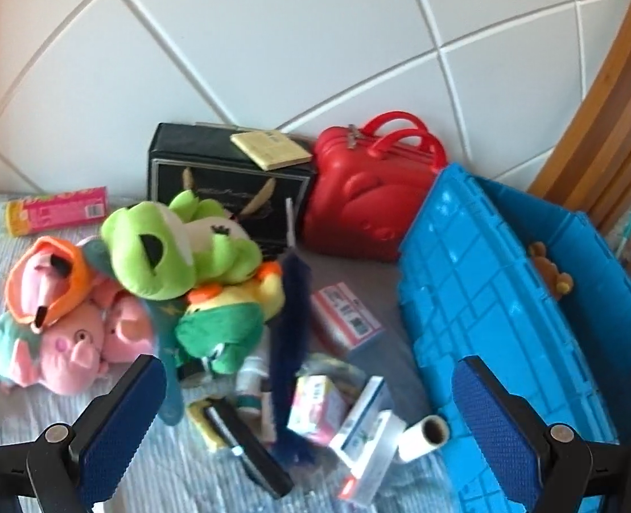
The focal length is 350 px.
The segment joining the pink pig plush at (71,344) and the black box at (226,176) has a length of 35 cm.
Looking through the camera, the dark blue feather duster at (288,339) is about 50 cm away.
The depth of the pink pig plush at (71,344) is 35 cm.
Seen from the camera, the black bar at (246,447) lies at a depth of 38 cm.
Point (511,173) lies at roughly 86 cm from the camera.
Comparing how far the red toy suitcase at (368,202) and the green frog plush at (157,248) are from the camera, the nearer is the green frog plush.
